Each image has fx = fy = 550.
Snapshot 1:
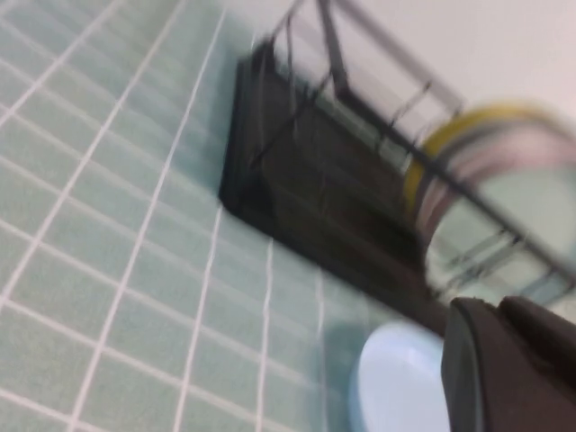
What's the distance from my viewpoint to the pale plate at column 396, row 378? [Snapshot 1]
about 427 mm
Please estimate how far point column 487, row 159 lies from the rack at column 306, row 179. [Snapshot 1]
about 179 mm
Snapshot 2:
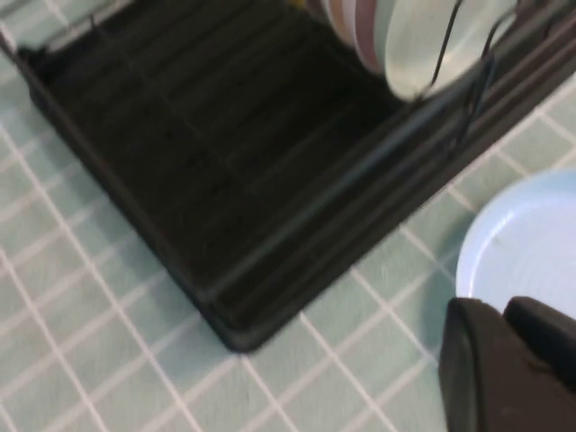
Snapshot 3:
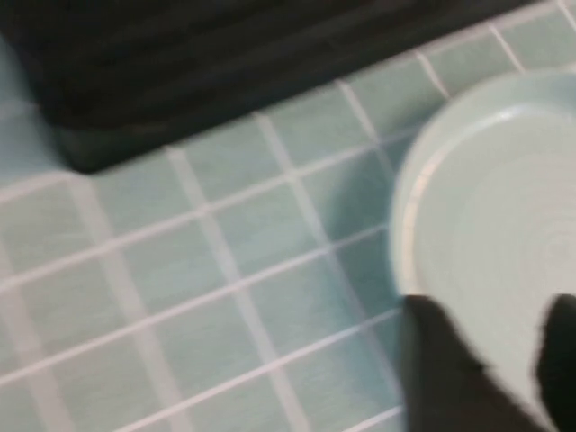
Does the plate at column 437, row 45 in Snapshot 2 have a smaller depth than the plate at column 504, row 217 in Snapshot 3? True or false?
false
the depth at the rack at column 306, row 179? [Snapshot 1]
about 524 mm
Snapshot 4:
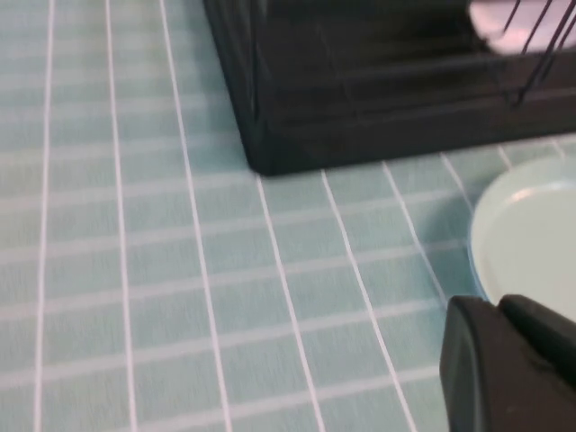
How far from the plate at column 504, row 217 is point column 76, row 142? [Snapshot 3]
about 243 mm
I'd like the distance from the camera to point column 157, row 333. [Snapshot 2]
about 399 mm
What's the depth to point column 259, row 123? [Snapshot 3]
about 326 mm
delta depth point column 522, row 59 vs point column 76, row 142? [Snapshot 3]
about 65 mm
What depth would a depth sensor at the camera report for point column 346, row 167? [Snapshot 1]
about 611 mm
